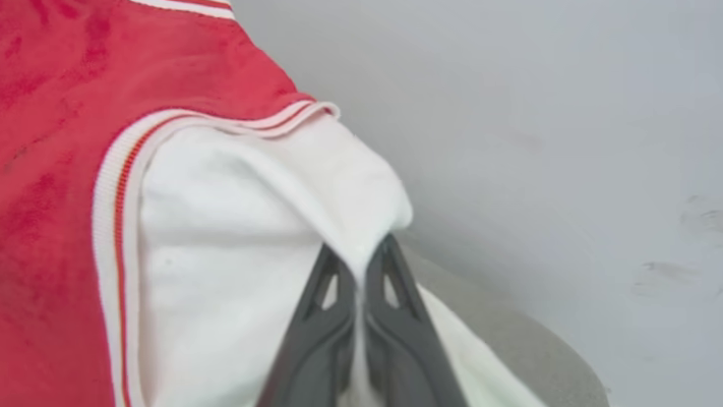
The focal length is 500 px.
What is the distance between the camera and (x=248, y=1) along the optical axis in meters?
0.486

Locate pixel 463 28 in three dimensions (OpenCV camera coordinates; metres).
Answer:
(0.088, -0.152, 0.435)

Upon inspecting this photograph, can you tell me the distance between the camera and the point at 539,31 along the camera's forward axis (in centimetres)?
41.6

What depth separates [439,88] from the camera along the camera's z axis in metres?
0.485

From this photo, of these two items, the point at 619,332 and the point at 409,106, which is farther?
the point at 619,332

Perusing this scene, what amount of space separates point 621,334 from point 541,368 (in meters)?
0.283

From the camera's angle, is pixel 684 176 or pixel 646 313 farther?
pixel 646 313

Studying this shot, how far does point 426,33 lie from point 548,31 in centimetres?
10.4

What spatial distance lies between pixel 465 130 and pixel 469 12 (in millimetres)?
124

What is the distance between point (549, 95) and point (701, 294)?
0.314 m

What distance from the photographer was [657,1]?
1.212 ft

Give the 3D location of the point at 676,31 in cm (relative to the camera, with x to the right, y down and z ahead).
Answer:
(24.1, -13.2, 38.0)

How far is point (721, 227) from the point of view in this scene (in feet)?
1.598

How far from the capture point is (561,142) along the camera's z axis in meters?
0.482

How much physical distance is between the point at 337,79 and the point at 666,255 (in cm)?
40.2

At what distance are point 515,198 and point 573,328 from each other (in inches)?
9.84

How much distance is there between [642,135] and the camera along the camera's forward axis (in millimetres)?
449

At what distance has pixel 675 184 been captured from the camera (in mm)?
471

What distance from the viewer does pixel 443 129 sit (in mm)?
519

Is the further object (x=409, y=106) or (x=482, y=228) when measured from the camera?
(x=482, y=228)

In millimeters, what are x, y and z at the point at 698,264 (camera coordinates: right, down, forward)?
(360, 65, 528)
